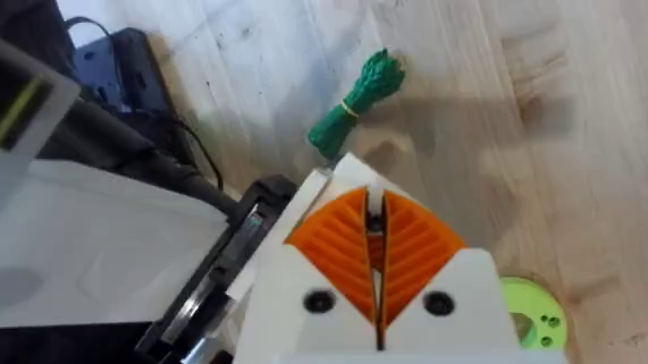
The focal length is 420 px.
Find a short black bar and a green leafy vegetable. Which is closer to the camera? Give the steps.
Short black bar: at (217, 285), depth ≈ 19.5 cm
Green leafy vegetable: at (354, 95), depth ≈ 34.0 cm
Comparison: 19.5 < 34.0
Closer to the camera: short black bar
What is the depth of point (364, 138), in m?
0.368
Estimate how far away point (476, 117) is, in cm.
35.3
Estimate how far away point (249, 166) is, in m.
0.386
